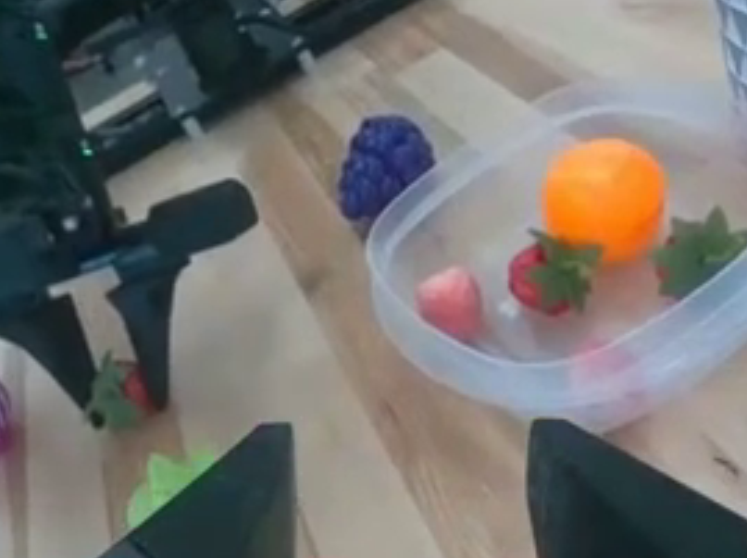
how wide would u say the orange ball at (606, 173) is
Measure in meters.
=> roughly 0.052 meters
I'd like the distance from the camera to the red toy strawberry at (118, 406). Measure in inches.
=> roughly 18.8 inches
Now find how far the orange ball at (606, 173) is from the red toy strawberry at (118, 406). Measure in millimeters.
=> roughly 271 millimeters
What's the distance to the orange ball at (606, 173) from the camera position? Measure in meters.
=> roughly 0.387 meters
